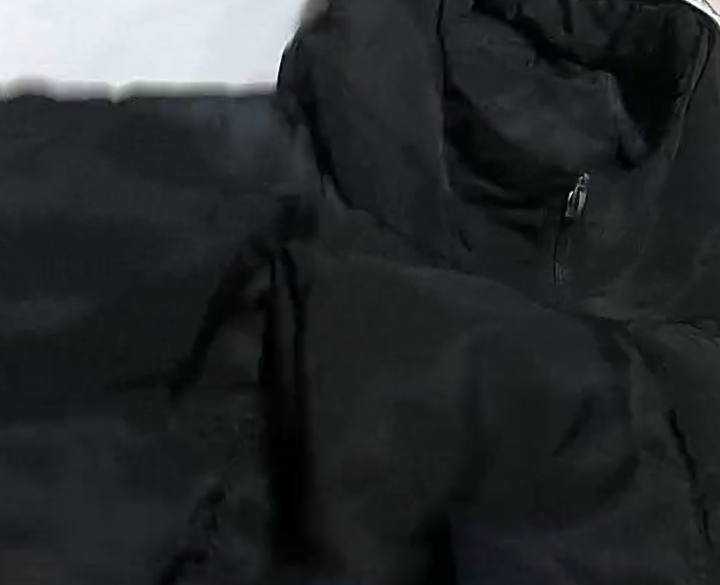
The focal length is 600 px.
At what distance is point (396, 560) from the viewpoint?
106mm

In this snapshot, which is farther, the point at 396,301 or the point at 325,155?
the point at 325,155

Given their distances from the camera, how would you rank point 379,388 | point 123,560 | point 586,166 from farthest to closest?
point 586,166
point 379,388
point 123,560

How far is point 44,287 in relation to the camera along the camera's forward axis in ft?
0.372

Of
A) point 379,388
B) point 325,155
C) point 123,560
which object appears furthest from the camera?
point 325,155

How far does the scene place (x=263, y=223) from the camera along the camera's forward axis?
0.447 ft

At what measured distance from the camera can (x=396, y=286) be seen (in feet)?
0.454

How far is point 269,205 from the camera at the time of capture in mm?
140

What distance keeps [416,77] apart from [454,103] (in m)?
0.020

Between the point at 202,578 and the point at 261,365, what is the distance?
48 millimetres

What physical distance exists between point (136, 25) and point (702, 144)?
288mm

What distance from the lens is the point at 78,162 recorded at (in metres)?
0.128

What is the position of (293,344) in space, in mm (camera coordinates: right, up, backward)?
(-14, -11, -126)

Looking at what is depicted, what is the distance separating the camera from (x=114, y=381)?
0.115 metres

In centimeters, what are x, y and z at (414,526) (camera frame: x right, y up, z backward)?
(1.0, -4.6, -11.1)

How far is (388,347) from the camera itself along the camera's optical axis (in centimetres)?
12.8

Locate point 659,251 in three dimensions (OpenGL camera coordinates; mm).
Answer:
(128, 20, -235)

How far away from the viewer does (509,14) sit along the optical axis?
0.343 m

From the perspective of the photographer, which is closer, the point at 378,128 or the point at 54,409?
the point at 54,409

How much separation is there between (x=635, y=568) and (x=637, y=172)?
189 millimetres

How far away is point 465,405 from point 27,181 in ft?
0.367

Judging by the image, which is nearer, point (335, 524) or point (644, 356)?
point (335, 524)
